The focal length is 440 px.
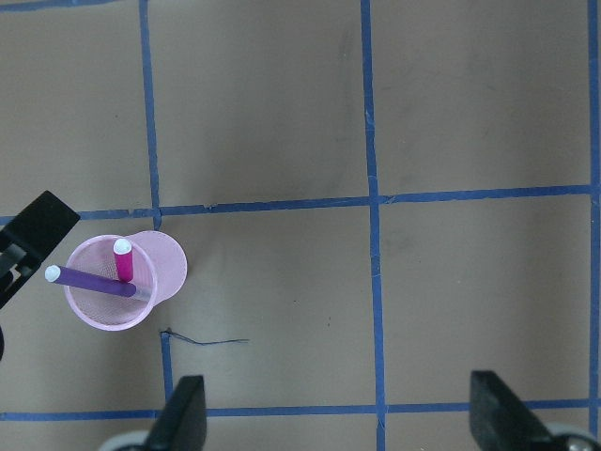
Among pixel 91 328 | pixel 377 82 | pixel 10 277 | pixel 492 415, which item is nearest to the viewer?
pixel 492 415

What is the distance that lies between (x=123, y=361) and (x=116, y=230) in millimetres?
155

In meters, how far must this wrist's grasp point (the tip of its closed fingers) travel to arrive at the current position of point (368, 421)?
0.389

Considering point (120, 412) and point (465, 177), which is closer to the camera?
point (465, 177)

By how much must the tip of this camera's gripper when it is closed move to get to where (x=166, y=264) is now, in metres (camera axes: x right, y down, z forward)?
(-0.150, -0.018, 0.286)

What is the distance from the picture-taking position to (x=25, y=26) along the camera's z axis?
0.490 metres

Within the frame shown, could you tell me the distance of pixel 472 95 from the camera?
470 mm

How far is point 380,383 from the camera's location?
500 millimetres

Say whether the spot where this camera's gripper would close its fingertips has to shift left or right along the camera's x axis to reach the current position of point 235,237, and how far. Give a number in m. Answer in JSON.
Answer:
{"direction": "left", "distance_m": 0.088}

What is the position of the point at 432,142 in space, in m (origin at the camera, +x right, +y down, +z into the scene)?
(0.142, -0.091, 0.476)

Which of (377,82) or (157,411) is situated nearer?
(377,82)

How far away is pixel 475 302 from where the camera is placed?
487 mm

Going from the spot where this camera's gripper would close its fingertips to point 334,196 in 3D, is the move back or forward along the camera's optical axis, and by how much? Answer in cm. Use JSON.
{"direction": "forward", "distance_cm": 32.7}

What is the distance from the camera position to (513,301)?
0.485 meters

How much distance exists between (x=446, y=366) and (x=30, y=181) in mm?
523

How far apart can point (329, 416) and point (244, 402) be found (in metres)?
0.100

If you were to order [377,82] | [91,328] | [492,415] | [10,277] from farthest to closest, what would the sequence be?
[91,328] > [377,82] > [10,277] > [492,415]

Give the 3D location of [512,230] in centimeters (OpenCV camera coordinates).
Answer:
(23.0, 0.6, 47.9)

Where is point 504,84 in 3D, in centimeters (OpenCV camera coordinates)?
(21.7, -15.1, 46.7)

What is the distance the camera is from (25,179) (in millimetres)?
505

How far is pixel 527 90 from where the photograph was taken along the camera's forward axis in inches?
18.36

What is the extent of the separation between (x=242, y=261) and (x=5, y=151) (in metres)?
0.304

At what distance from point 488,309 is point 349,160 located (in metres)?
0.227

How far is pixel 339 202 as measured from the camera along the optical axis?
1.598ft

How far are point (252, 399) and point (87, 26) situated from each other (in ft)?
1.520

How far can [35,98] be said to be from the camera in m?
0.496

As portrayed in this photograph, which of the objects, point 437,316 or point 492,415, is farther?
point 437,316
